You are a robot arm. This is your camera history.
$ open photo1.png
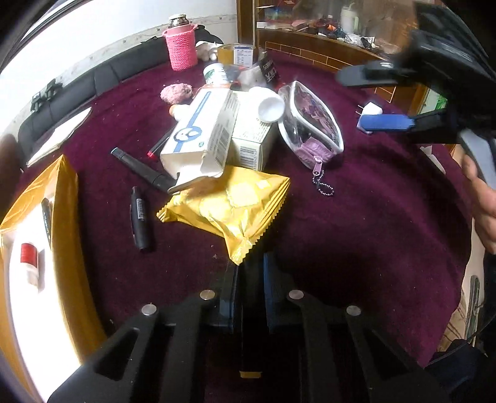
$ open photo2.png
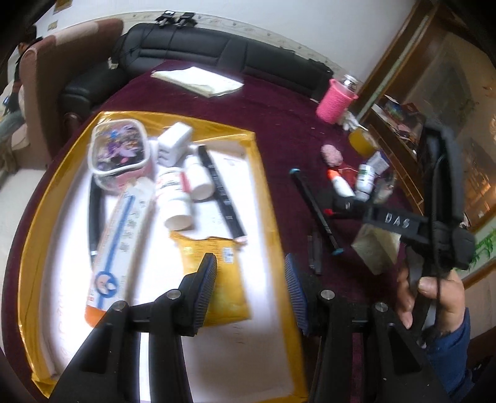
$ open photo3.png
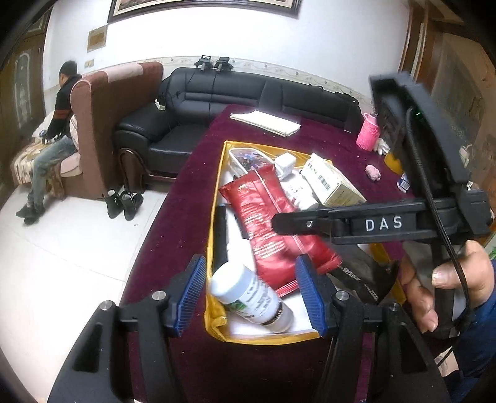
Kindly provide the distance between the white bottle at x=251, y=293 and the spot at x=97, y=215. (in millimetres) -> ~1400 mm
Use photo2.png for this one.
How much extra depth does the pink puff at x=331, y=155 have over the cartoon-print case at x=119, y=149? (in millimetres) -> 194 mm, approximately.
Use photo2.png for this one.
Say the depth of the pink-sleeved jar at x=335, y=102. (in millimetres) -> 472 mm or so.
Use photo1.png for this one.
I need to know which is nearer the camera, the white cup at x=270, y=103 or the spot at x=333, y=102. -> The white cup at x=270, y=103 is nearer the lens.
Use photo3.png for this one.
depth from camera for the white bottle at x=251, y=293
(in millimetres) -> Estimated at 115 mm.
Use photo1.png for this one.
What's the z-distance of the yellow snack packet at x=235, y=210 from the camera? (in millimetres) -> 115 mm.
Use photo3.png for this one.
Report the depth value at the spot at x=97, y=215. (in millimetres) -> Looks like 1025 mm.
